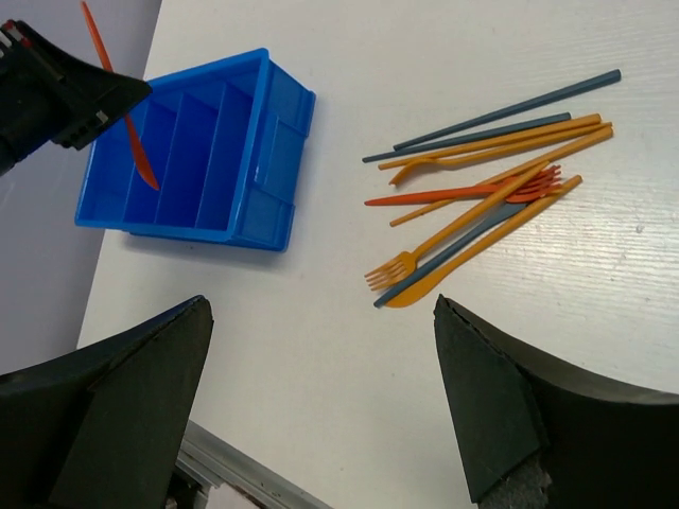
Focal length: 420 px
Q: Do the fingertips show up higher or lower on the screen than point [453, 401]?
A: higher
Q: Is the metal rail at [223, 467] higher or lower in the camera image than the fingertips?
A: lower
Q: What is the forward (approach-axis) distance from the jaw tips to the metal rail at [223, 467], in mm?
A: ~31 millimeters
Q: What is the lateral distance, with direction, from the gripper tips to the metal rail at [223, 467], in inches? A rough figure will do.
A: left by 5 inches
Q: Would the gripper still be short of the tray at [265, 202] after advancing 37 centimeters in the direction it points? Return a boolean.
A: false
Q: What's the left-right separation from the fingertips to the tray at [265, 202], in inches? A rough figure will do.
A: left by 3 inches
